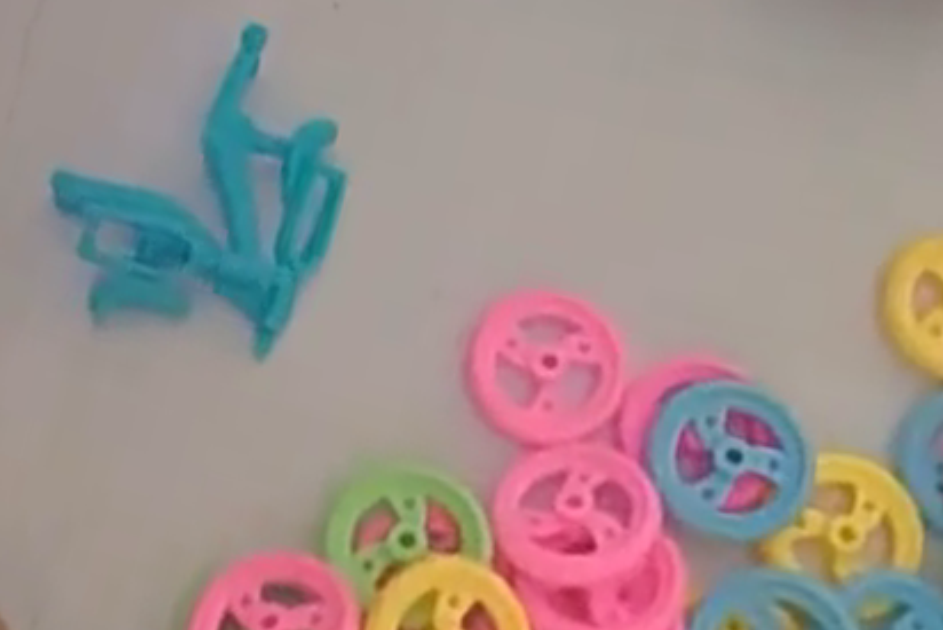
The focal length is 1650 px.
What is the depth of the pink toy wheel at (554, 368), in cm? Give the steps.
Endpoints: (464, 368), (624, 368)
Actual size ≈ 3.0 cm
Apparent size = 624 − 464 = 160 px
Depth = focal length × actual size / apparent size = 1650 × 3.0 / 160 = 30.9 cm
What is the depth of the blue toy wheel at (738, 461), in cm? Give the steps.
Endpoints: (642, 460), (813, 460)
Actual size ≈ 3.1 cm
Apparent size = 813 − 642 = 171 px
Depth = focal length × actual size / apparent size = 1650 × 3.1 / 171 = 29.9 cm
